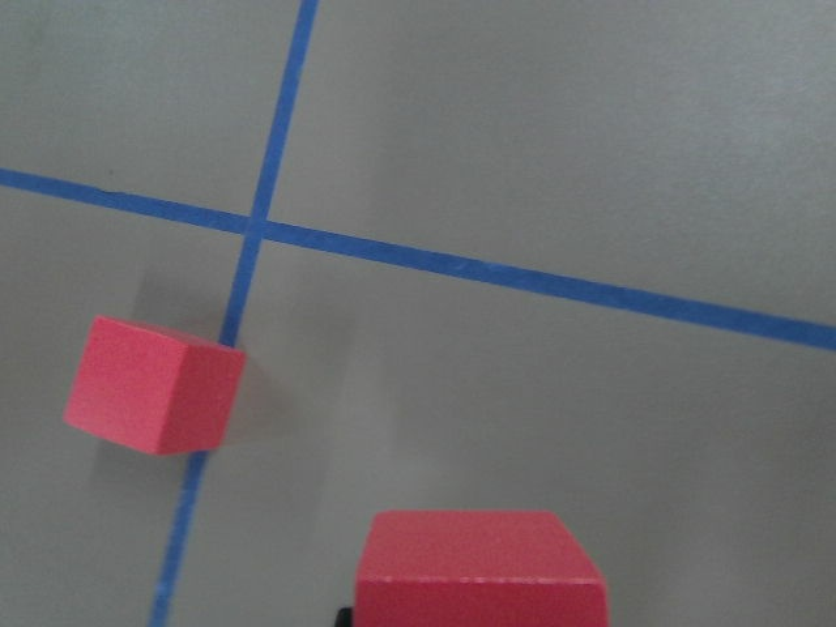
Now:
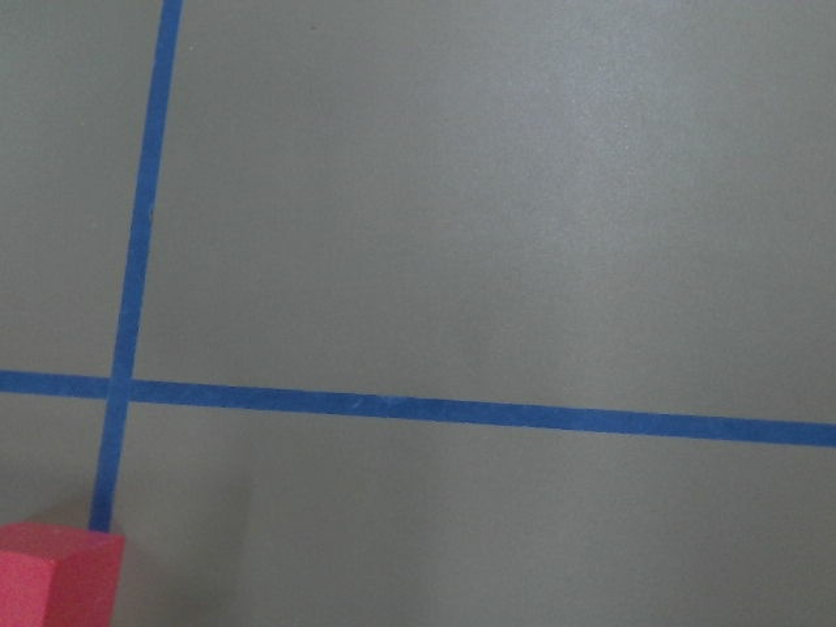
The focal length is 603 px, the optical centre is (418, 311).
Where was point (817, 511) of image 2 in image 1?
out of view
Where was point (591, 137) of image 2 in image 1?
out of view
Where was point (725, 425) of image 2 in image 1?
out of view
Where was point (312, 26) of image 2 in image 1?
out of view
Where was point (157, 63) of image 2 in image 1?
out of view
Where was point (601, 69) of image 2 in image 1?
out of view
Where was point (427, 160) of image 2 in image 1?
out of view
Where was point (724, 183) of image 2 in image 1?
out of view
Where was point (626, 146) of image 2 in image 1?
out of view
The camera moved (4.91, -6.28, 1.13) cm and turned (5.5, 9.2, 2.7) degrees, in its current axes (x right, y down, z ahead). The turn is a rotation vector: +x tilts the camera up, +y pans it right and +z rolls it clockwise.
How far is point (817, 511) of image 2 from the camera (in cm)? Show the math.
In image 1: out of view, so can't triangulate
Depth by eye ≈ 26.0 cm
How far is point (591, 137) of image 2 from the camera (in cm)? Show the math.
In image 1: out of view, so can't triangulate
Depth by eye ≈ 29.0 cm
